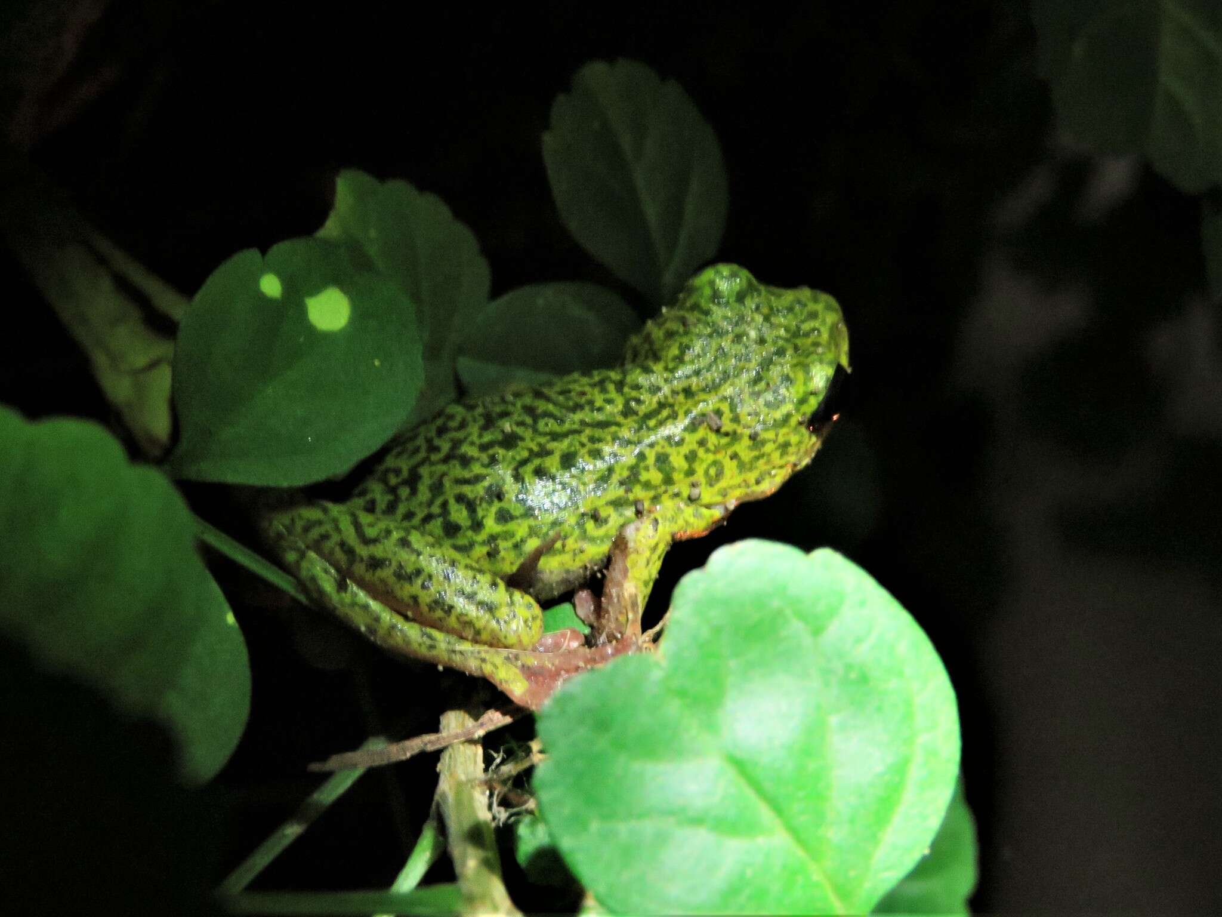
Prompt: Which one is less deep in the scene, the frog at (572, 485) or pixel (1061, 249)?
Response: The frog at (572, 485).

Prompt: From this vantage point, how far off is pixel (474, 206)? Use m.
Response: 0.109 m.

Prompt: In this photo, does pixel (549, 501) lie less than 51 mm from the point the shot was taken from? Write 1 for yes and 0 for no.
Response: 0

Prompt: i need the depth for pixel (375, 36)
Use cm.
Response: 10.6 cm.

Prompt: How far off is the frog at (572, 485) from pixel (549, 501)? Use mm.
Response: 2 mm.

